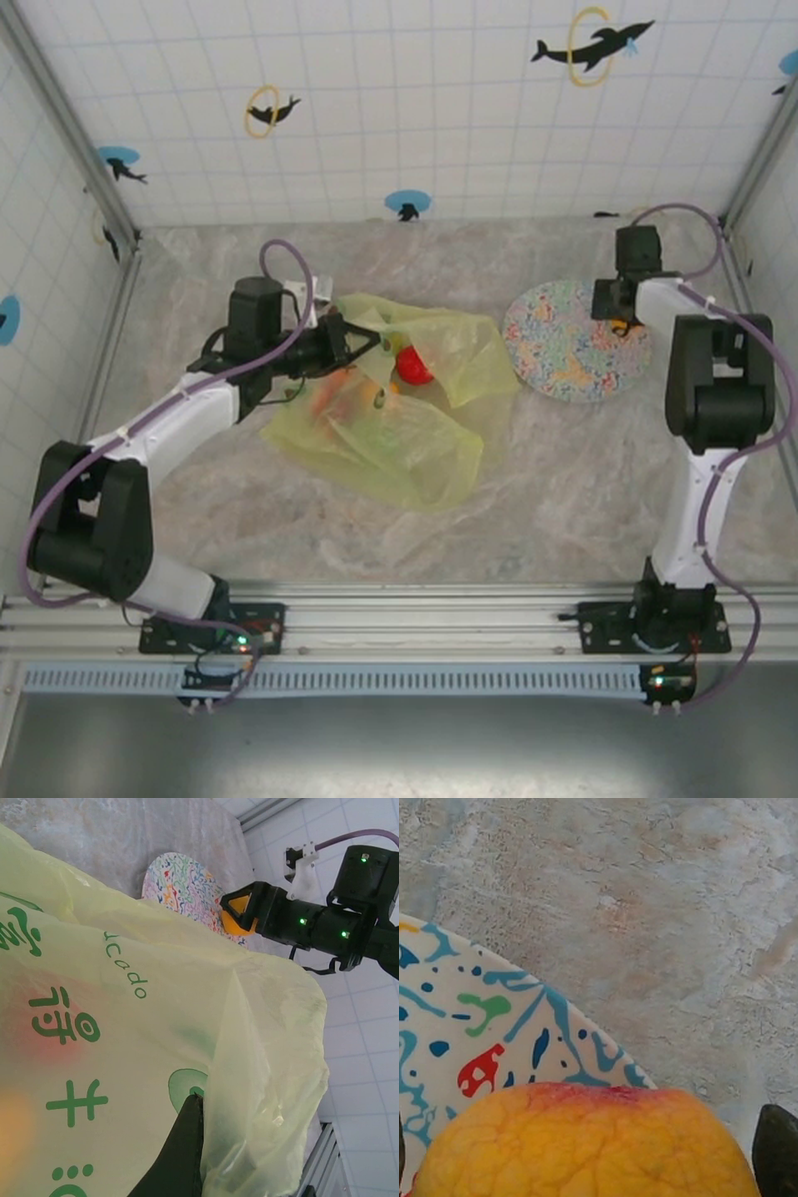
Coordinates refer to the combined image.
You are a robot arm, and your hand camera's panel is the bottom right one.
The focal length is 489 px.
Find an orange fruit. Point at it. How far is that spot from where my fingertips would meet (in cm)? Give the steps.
Where the fingertips would meet: pixel (580, 1133), depth ≈ 9.5 cm
Orange fruit: pixel (583, 1186), depth ≈ 6.7 cm
Ahead = object depth - fingertip depth = 6.7 - 9.5 = -2.8 cm
Right of the fingertips ≈ 0.0 cm
Down from the fingertips ≈ -0.3 cm
Straight-line distance = √(ahead² + right² + down²) = √((-2.8)² + 0.0² + (-0.3)²) = 2.8 cm
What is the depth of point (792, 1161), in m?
0.077
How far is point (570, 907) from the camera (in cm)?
13.2
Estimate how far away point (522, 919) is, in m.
0.130
